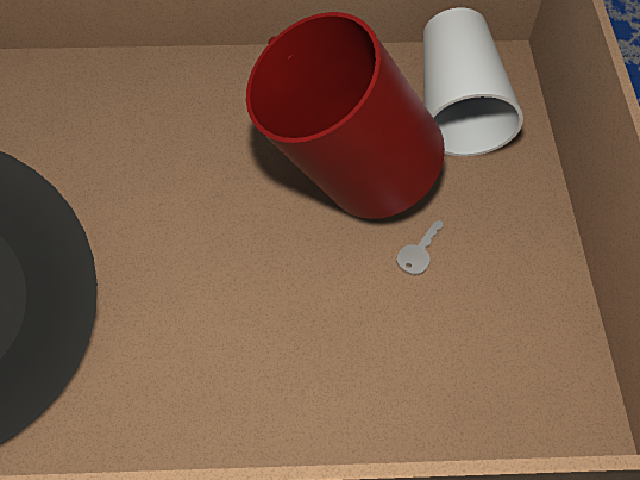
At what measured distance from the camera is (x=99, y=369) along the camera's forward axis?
536 millimetres

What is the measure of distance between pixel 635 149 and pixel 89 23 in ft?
1.386

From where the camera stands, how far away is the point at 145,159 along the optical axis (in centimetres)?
62.5

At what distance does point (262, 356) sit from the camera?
0.545 meters

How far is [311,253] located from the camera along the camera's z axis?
58.7 centimetres

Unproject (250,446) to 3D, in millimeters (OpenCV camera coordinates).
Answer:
(-43, 125, 514)

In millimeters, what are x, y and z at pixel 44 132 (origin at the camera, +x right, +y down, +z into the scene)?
(-212, -82, 635)

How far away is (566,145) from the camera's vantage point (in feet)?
2.041

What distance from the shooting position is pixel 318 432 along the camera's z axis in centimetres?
52.0

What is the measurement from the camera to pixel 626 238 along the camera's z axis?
52.4 cm

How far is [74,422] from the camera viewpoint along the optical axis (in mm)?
518

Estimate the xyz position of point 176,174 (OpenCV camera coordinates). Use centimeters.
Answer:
(-10.7, -4.9, 61.9)

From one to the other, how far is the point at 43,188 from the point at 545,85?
39.1cm

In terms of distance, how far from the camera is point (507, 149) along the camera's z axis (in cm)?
64.2

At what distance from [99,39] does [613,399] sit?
1.552 feet
